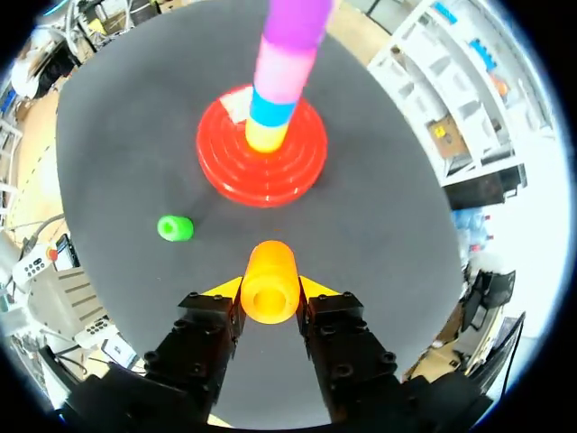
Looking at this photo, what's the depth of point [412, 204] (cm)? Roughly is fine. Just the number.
28

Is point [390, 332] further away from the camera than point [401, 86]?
No.

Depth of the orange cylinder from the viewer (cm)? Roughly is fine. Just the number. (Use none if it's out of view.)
9

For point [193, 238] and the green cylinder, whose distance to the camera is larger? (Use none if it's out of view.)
point [193, 238]

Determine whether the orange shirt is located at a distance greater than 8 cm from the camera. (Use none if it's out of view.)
none

